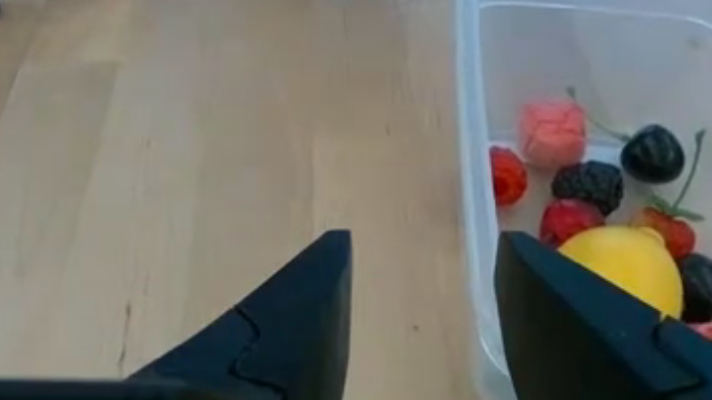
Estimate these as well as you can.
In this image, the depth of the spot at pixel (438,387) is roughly 0.233 metres.
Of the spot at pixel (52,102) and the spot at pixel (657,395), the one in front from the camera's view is the spot at pixel (657,395).
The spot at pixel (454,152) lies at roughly 0.299 metres from the camera.
